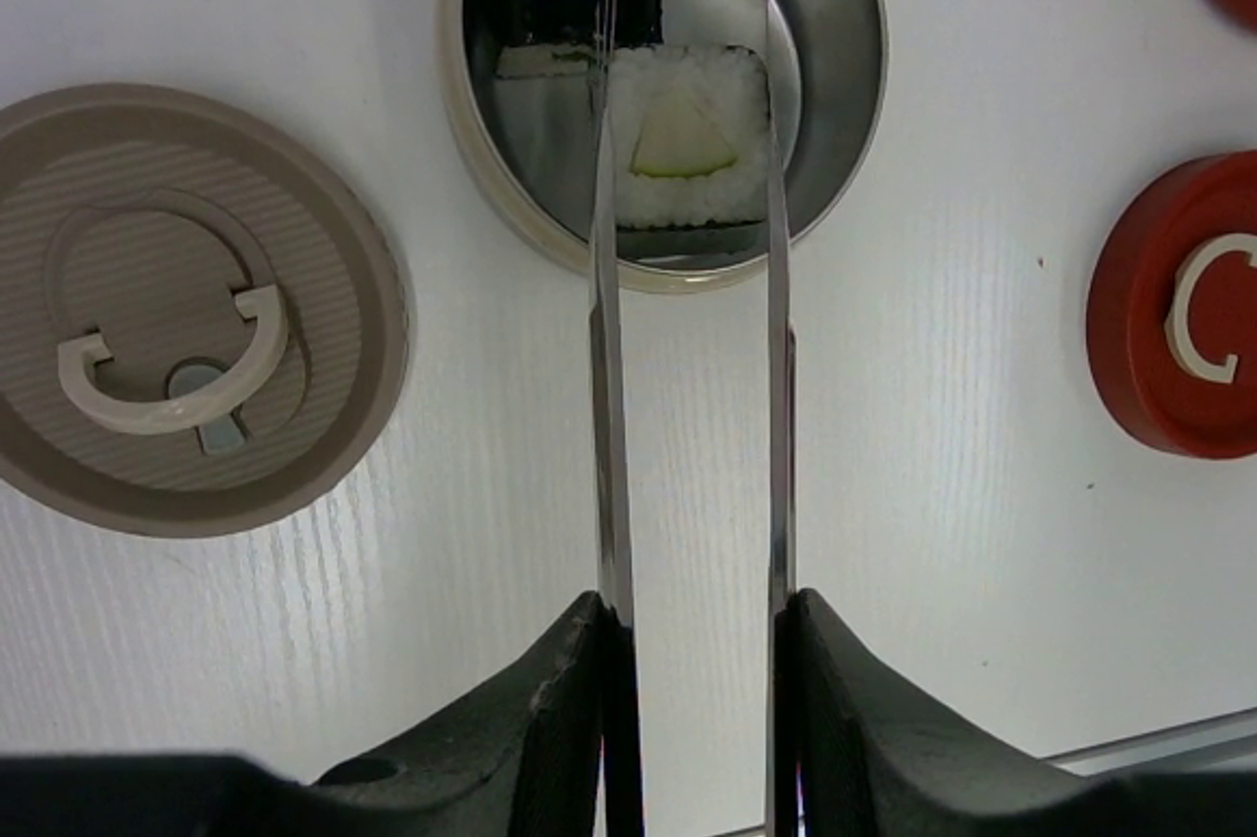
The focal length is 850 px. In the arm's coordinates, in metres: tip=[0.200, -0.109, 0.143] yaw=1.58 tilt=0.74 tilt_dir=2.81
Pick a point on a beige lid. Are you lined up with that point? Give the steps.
Beige lid: pixel (204, 325)
Going straight down, the gripper lands at: (579, 483)
Gap right in the image ≈ -0.100 m
Gap up in the image ≈ 0.051 m
Image right, in the arm's axes = (cos(yaw), sin(yaw)) = (cos(1.58), sin(1.58)) = (-0.009, 1.000)
Image up, in the arm's axes = (-sin(yaw), cos(yaw)) = (-1.000, -0.009)
Move = gap right × image right + gap up × image up = -0.100 × (-0.009, 1.000) + 0.051 × (-1.000, -0.009) = (-0.050, -0.100) m
Goal = tip + move = (0.200, -0.109) + (-0.050, -0.100) = (0.150, -0.209) m
Length of the move = √((-0.050)² + (-0.100)²) = 0.112 m
Lined up (within 0.02 m)? 0.112 ≥ 0.02, so no
